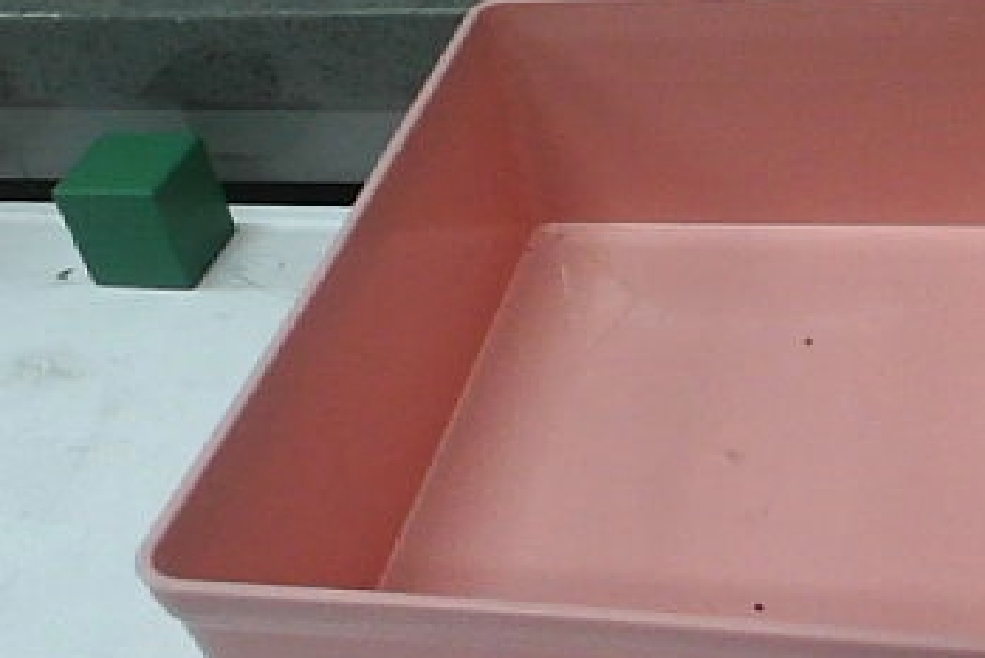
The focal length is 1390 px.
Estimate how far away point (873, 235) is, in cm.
57.7
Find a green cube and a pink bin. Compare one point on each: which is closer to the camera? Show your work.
Green cube: pixel (145, 213), depth ≈ 58.5 cm
Pink bin: pixel (709, 368), depth ≈ 52.6 cm
Compare the depths: 52.6 < 58.5
Answer: pink bin
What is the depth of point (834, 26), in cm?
52.7
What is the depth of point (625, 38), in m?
0.55
